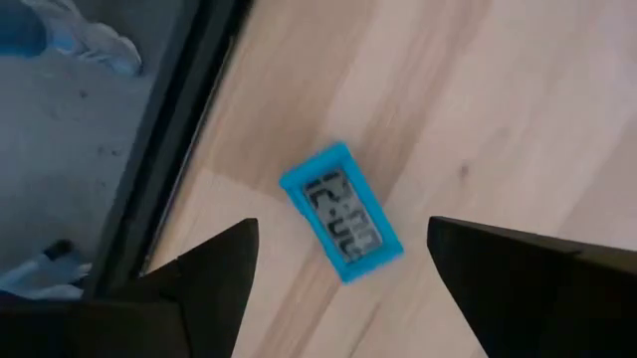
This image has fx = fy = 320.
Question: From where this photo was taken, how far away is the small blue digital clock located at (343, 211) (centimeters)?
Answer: 15.3

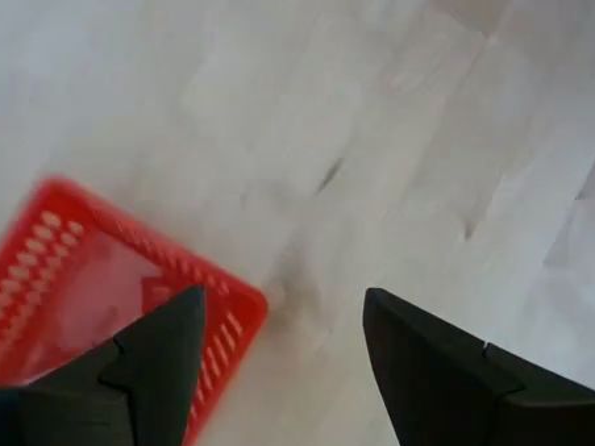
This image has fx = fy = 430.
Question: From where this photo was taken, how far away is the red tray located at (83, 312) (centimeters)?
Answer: 23.1

